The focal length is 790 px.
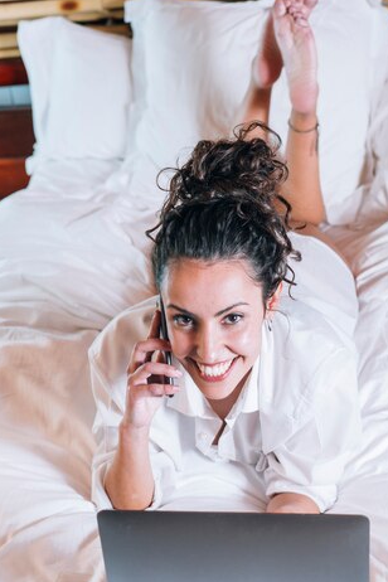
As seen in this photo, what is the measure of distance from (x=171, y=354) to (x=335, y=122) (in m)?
1.07

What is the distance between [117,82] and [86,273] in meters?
0.72

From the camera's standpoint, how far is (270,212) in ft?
3.59

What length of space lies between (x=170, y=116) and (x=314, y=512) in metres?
1.24

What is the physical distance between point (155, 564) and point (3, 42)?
197 cm

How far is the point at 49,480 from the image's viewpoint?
48.2 inches

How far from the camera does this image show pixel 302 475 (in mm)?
1165

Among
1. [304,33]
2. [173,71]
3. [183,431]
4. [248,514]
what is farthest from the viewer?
[173,71]

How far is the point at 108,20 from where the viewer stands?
2414 mm

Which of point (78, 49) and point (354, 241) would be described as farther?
point (78, 49)

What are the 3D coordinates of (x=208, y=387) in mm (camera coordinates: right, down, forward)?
(20, 134, 1097)

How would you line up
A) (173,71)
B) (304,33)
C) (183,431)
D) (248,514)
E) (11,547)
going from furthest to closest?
(173,71)
(304,33)
(183,431)
(11,547)
(248,514)

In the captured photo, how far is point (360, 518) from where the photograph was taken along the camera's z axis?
835mm

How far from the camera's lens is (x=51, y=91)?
7.47 ft

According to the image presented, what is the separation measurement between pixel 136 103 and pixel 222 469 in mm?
1240

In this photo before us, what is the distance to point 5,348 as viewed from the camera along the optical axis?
1.48 meters

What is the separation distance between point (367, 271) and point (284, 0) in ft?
2.13

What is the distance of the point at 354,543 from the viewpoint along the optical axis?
84cm

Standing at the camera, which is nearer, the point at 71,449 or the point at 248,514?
the point at 248,514

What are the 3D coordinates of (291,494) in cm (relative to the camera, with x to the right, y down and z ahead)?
(15, 30, 116)

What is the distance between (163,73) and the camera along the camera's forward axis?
6.87ft

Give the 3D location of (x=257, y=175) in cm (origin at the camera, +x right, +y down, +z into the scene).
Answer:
(9, -17, 114)

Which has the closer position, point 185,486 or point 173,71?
point 185,486
